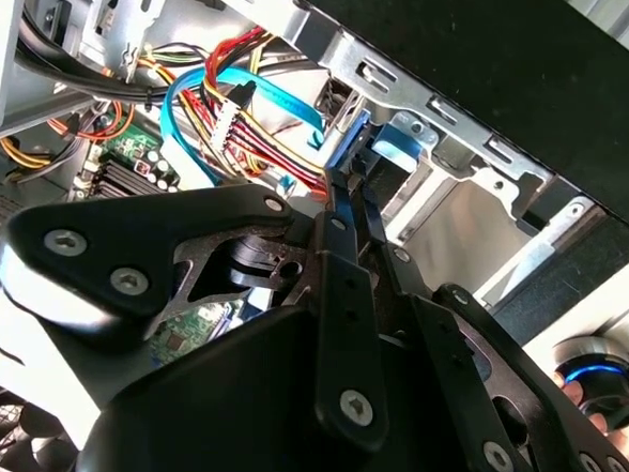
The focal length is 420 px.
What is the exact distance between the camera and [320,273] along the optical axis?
93 mm

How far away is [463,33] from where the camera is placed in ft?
0.37

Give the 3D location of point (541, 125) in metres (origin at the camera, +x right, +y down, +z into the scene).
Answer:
(0.066, -0.032, 0.120)

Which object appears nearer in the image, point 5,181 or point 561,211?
point 561,211

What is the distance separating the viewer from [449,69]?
11.7 cm

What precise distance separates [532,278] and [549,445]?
0.245ft

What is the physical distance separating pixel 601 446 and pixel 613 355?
0.33 metres

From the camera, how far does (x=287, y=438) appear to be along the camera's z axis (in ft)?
0.21

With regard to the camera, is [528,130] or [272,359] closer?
[272,359]

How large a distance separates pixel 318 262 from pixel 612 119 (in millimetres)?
94

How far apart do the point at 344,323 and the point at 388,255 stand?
0.05m

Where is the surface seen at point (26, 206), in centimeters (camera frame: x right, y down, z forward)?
(-22.1, -2.3, 32.4)

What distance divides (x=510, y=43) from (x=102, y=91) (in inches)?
8.55

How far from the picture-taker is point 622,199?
12.7 centimetres

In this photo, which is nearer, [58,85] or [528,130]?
[528,130]

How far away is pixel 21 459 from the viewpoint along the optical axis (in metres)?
0.32

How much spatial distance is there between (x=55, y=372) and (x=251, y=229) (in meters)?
0.05

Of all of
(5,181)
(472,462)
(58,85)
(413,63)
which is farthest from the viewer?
(5,181)

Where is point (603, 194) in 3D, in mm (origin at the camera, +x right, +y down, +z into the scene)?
(89, -13, 127)

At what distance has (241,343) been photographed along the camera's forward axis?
7.5cm

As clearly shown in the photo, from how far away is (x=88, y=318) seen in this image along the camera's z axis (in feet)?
0.22

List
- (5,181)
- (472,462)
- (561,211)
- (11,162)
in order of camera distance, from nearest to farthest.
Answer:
(472,462), (561,211), (5,181), (11,162)

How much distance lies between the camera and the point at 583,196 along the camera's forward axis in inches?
5.32
